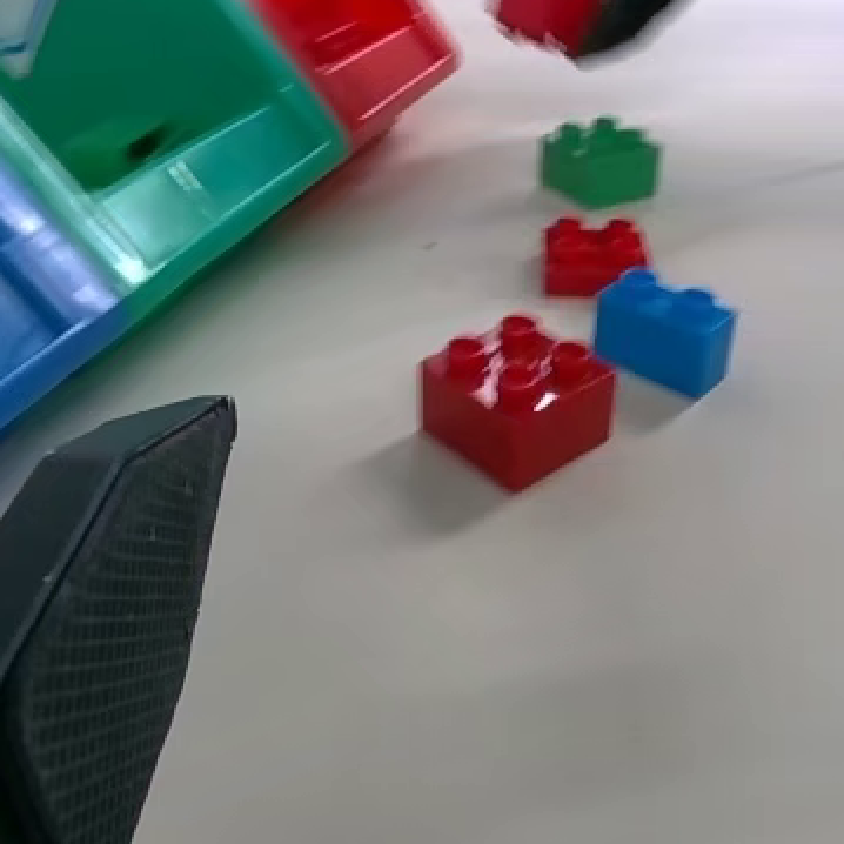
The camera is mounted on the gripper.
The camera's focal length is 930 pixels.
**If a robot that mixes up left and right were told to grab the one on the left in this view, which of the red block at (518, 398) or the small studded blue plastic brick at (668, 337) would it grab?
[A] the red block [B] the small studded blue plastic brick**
B

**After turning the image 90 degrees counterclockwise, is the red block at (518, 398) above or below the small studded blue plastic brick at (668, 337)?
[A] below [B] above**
A

